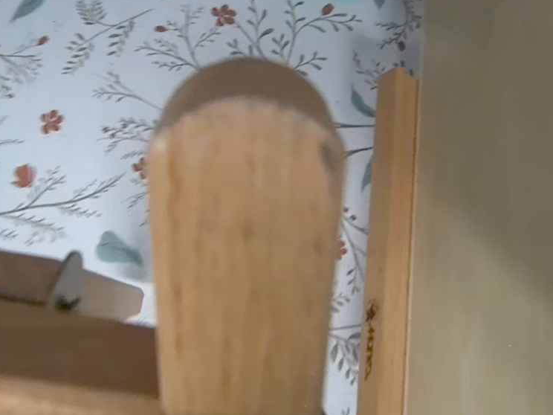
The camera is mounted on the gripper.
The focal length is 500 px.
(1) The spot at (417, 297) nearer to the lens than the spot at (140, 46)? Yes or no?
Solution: Yes.
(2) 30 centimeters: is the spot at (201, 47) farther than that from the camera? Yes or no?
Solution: Yes.
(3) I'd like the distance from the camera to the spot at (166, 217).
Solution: It's about 4.9 centimeters away.
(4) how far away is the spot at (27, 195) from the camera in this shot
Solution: Depth: 33.0 centimeters.
